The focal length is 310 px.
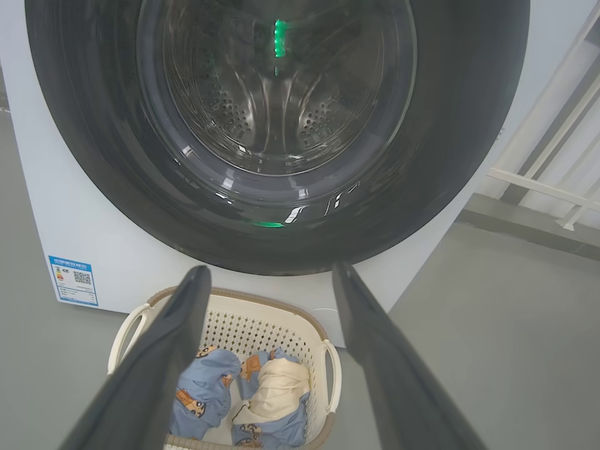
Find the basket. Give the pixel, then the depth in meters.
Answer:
(230,302), 0.508 meters

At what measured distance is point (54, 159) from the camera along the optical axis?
35.4 centimetres

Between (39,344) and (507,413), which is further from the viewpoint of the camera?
(507,413)

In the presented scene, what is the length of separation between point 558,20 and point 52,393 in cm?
75.9

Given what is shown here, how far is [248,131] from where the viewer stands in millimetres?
391

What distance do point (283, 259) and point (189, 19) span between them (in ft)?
0.973

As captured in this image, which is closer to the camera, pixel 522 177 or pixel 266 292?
pixel 266 292

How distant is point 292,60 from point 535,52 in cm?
25.2

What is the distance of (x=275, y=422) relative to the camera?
0.420m

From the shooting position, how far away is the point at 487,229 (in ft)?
4.301

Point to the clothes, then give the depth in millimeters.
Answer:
[205, 390], 411 millimeters

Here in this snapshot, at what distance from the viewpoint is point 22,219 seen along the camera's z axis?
63.5 cm

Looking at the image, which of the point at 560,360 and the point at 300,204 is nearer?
the point at 300,204

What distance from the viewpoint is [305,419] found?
439 millimetres

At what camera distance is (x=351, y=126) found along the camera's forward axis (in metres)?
0.382

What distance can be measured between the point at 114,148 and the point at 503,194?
162.3 centimetres

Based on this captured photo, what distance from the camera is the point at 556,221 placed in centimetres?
142.9

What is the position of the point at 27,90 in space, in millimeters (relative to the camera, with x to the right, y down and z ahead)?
(-297, -147, 308)

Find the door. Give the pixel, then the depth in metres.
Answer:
(130, 187), 0.353 metres

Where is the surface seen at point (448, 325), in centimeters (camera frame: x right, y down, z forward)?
(35.8, 24.5, 78.1)
